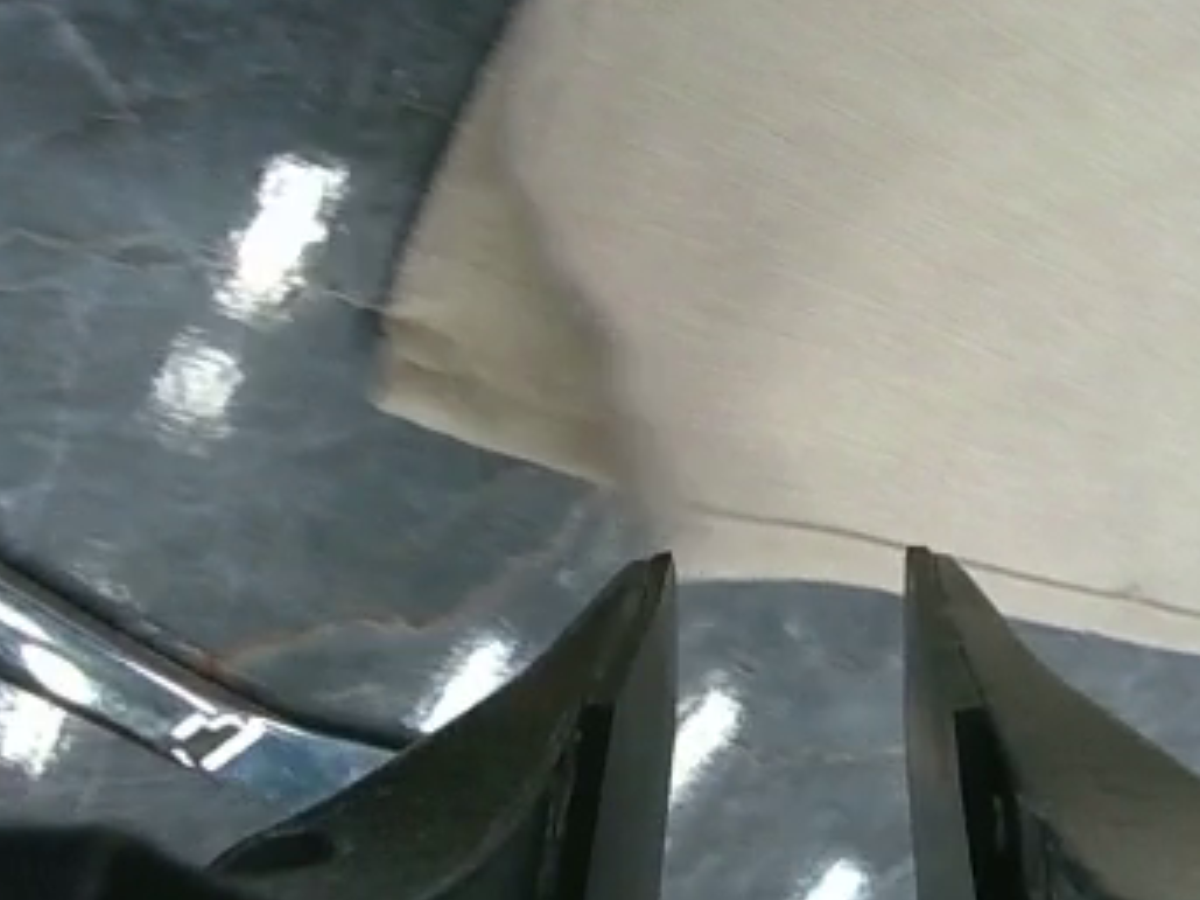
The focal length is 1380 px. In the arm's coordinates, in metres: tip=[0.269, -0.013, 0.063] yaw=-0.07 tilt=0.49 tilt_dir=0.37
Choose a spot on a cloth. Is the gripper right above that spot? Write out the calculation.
Cloth: at (1184, 96)
Where the gripper would land: (599, 296)
Gap right in the picture ≈ 0.101 m
Gap up in the picture ≈ 0.008 m
Picture right, in the arm's axes = (cos(yaw), sin(yaw)) = (cos(-0.07), sin(-0.07)) = (0.998, -0.070)
Picture up, in the arm's axes = (-sin(yaw), cos(yaw)) = (0.070, 0.998)
Move = gap right × picture right + gap up × picture up = 0.101 × (0.998, -0.070) + 0.008 × (0.070, 0.998) = (0.101, 0.001) m
Target = tip + move = (0.269, -0.013) + (0.101, 0.001) = (0.370, -0.012) m
Length of the move = √(0.101² + 0.001²) = 0.101 m
Lined up (within 0.02 m)? 0.101 ≥ 0.02, so no
